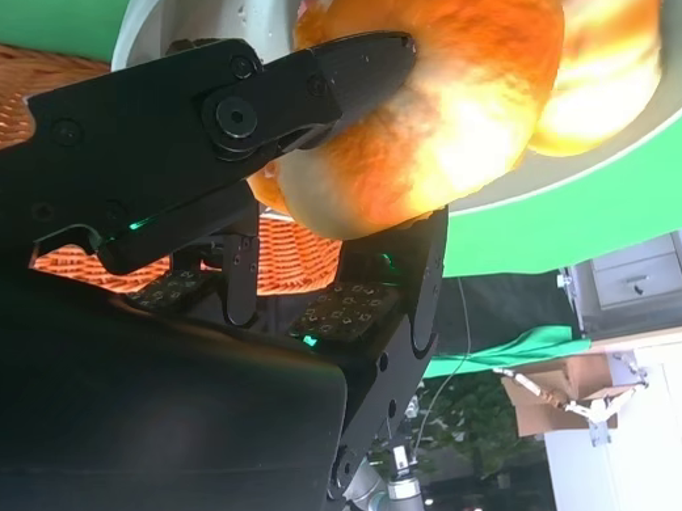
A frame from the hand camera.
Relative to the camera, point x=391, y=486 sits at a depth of 1214 mm.
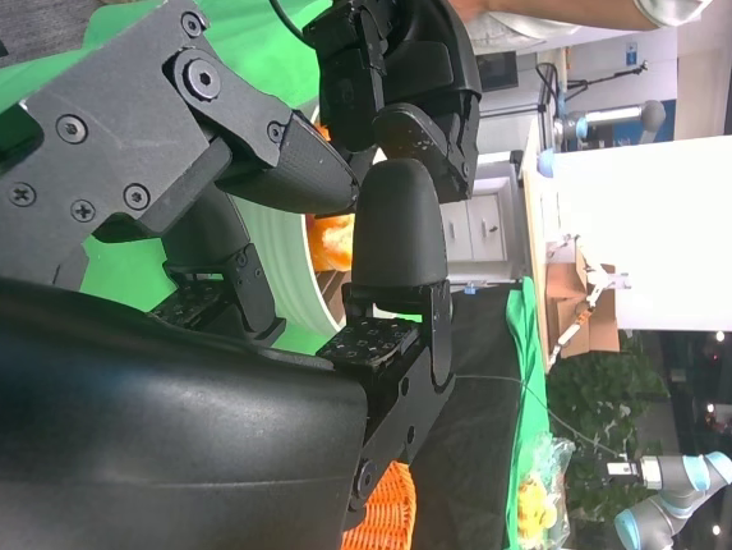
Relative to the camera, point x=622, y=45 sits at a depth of 4623 mm.
